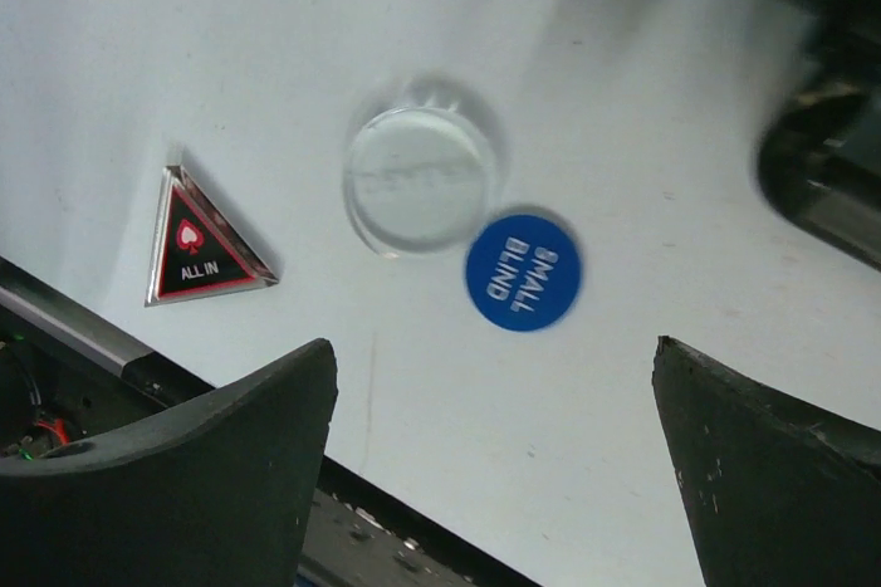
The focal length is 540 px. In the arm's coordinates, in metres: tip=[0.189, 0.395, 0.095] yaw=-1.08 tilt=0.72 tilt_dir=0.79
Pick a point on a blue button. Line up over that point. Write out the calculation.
Blue button: pixel (523, 263)
Where the gripper would land: (541, 293)
Gap right in the image ≈ -0.008 m
Gap up in the image ≈ 0.013 m
Image right, in the arm's axes = (cos(yaw), sin(yaw)) = (cos(-1.08), sin(-1.08)) = (0.471, -0.882)
Image up, in the arm's axes = (-sin(yaw), cos(yaw)) = (0.882, 0.471)
Move = gap right × image right + gap up × image up = -0.008 × (0.471, -0.882) + 0.013 × (0.882, 0.471) = (0.008, 0.013) m
New position = tip + move = (0.189, 0.395) + (0.008, 0.013) = (0.197, 0.408) m
Length of the move = √(0.008² + 0.013²) = 0.015 m
Lined up before the move (within 0.02 m)? 0.015 < 0.02, so yes
